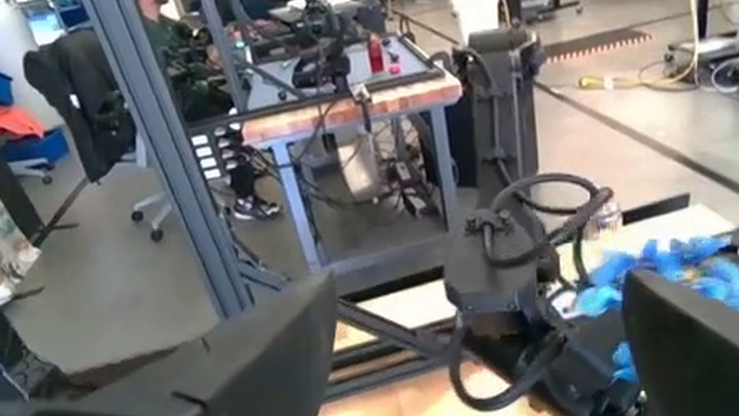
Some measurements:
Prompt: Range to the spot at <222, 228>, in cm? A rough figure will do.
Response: 59 centimetres

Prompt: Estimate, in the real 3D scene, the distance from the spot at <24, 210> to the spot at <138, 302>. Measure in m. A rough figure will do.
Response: 1.40 metres

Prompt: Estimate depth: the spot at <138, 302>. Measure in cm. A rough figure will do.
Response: 269 centimetres

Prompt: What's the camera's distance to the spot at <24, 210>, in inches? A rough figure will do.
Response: 140 inches

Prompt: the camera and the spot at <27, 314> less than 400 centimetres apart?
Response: yes

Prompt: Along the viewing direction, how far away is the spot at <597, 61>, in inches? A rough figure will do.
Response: 184 inches

